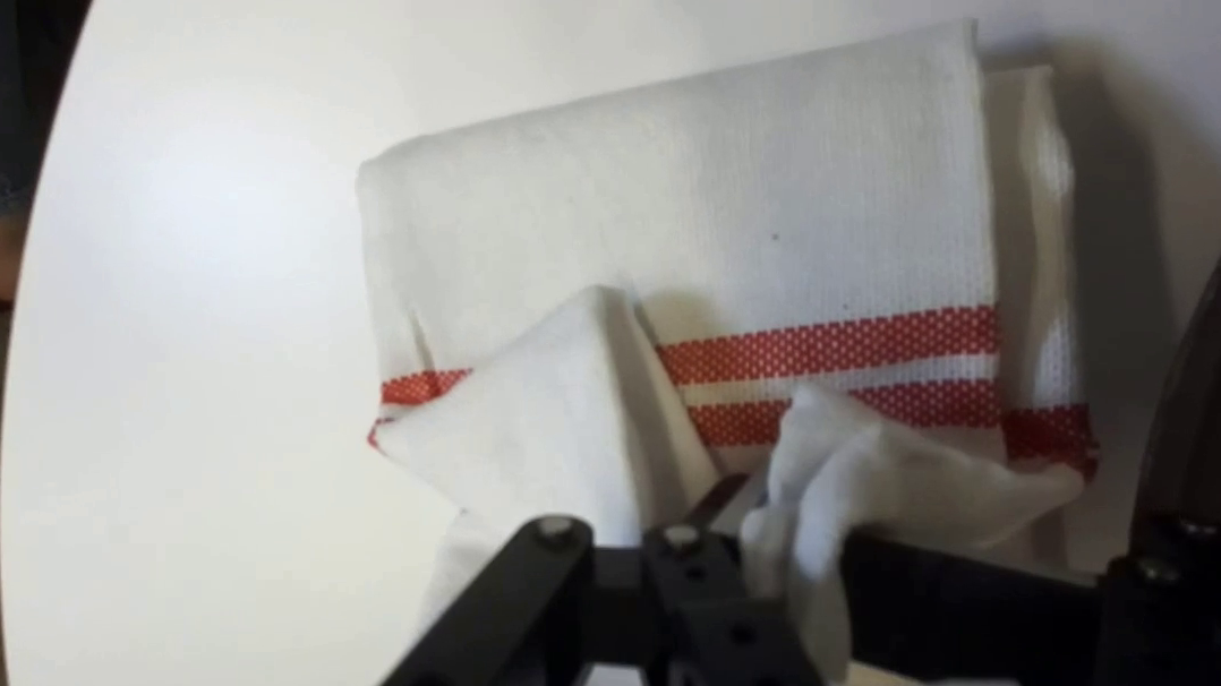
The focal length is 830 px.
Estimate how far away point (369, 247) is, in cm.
21.6
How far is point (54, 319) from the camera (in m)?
0.284
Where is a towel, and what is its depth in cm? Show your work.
Pixel: (726, 230)
Edge pixels: (384, 381), (1067, 236)
Size in the image = sqrt((1067 - 384)^2 + (381 - 236)^2) = 698 px
Real size ≈ 16.4 cm
Distance = focal length * real size / size in the image = 830 * 16.4 / 698 = 19.5 cm
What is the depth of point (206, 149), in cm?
25.3
